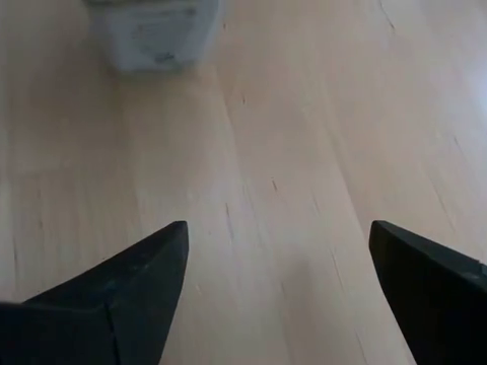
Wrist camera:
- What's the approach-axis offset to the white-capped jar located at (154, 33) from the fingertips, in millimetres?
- 54 mm
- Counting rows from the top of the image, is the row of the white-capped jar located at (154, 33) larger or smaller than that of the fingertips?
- smaller
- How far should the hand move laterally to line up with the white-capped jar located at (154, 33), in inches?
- 2 in to the left
